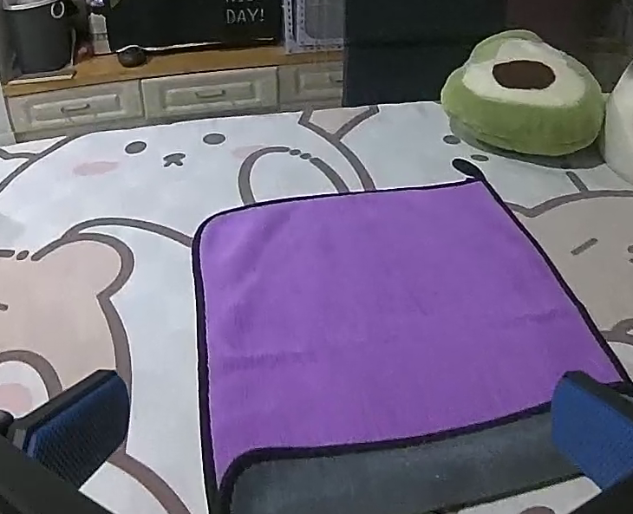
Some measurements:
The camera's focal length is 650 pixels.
Where along the depth axis is the surface at (129, 74), counting from the camera? Answer in m. Use a full sentence. The camera depth at the surface at (129, 74) is 2.119 m.
How far is the surface at (485, 226) from me, looking through this camera? Answer in m. Use a full sentence. The range from the camera to the surface at (485, 226) is 0.561 m.
Looking at this photo, is the surface at (15, 125) or the surface at (150, 400) farther from where the picture was taken? Use a full sentence. Of the two, the surface at (15, 125) and the surface at (150, 400), the farther is the surface at (15, 125).
